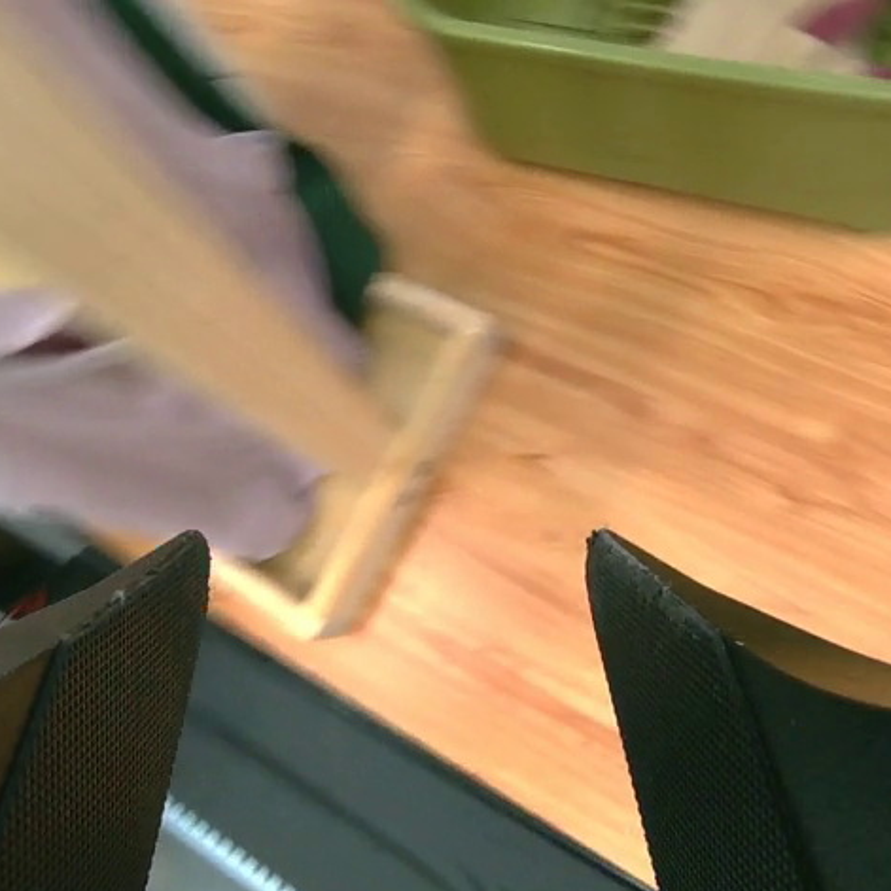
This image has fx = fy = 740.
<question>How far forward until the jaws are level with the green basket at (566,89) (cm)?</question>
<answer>34.3 cm</answer>
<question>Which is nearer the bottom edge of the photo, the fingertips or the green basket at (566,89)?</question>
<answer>The fingertips</answer>
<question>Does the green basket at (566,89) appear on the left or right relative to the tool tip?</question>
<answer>Right</answer>
